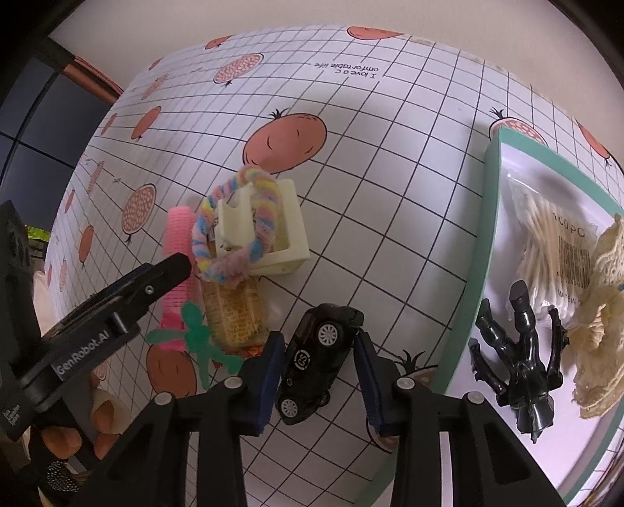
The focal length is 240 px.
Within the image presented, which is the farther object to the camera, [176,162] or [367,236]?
[176,162]

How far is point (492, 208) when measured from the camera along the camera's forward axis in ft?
0.33

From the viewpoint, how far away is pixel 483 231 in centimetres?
11.3

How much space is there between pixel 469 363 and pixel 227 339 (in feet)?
0.47

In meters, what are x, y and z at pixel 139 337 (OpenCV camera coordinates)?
(-0.175, 0.061, 0.184)

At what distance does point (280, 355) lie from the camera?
100 mm

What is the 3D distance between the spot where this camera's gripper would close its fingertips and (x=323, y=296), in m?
0.03

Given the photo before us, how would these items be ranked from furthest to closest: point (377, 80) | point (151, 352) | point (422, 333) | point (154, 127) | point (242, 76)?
point (154, 127) → point (242, 76) → point (151, 352) → point (377, 80) → point (422, 333)

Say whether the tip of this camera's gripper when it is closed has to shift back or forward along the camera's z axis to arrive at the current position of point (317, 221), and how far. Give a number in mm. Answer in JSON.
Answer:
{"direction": "forward", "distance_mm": 22}

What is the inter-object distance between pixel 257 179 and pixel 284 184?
1.7cm

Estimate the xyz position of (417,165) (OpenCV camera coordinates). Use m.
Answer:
(0.067, -0.074, 0.139)

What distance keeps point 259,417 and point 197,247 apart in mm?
106

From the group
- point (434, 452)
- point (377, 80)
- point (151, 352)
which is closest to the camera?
point (434, 452)

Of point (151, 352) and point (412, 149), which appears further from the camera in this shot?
point (151, 352)

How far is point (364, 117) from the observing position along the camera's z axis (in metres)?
0.15

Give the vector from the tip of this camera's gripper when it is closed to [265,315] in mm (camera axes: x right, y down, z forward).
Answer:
(-32, -12, 13)

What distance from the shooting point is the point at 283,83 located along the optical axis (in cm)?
18.0

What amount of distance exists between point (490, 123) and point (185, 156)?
0.28 meters

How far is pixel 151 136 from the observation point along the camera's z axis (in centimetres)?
23.0

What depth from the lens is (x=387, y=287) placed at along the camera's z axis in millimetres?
135

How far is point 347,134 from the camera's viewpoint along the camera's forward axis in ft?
0.51

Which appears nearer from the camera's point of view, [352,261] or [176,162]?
[352,261]

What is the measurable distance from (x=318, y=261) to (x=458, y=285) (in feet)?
0.28

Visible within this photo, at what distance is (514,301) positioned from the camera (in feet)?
0.27

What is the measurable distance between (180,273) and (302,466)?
0.16 metres

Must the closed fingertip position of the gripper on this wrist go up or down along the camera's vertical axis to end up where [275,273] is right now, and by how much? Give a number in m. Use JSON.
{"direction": "up", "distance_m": 0.038}

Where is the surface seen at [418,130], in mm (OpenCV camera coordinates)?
(74, -107, 141)
